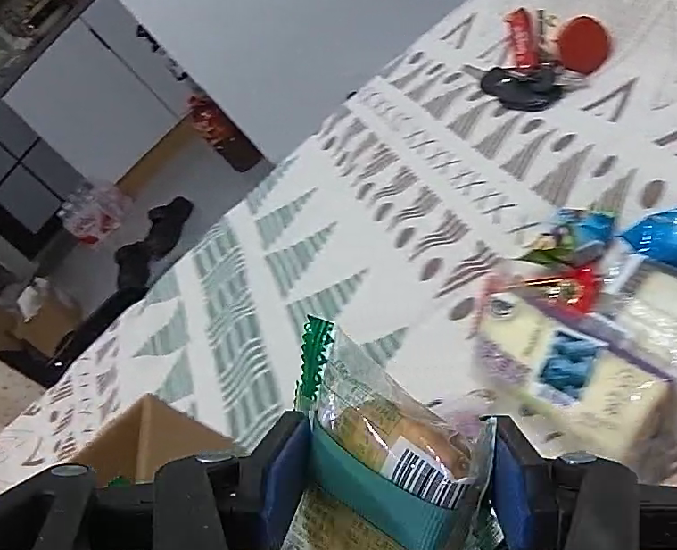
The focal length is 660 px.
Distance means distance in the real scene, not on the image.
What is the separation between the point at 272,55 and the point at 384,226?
1.133 m

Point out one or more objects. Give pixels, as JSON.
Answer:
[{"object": "teal band", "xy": [383, 506]}]

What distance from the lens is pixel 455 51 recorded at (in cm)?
58.3

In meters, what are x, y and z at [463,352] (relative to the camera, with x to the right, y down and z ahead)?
(0.067, 0.041, 0.352)

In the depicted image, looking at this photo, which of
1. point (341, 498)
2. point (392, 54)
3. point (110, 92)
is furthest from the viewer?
point (110, 92)

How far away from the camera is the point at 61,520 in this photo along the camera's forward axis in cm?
7.7

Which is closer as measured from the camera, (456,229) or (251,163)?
(456,229)

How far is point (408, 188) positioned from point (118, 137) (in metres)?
2.396

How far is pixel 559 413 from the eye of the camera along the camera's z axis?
0.253 meters

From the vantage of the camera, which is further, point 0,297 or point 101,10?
point 0,297

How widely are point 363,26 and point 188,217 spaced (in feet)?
2.909

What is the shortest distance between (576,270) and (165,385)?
385 millimetres

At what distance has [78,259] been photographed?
264.1 centimetres

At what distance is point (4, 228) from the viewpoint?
311.8cm

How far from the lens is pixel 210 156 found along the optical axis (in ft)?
7.597

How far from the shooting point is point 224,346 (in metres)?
0.537

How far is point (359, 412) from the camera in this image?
125 mm

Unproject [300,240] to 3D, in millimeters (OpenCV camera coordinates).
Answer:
(-32, -29, 558)
